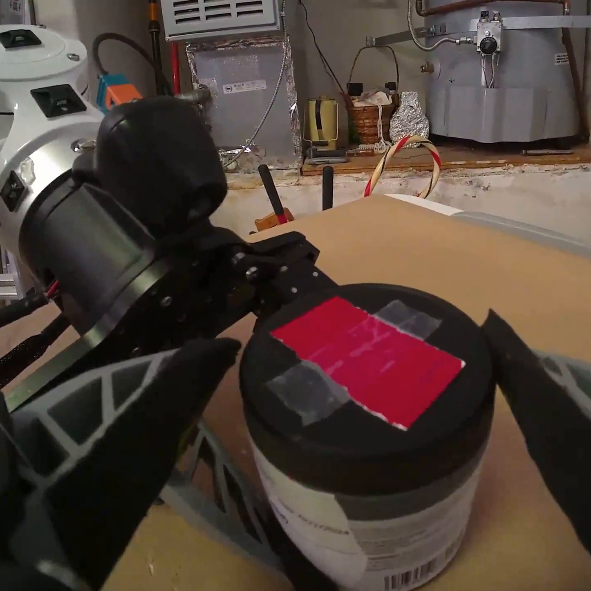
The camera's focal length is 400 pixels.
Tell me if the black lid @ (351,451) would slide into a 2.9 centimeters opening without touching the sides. no
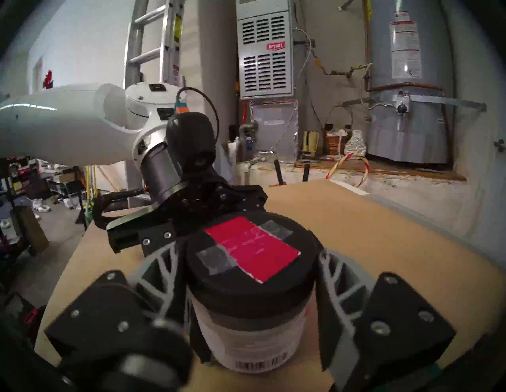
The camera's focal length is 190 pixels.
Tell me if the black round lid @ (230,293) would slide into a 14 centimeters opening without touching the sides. yes
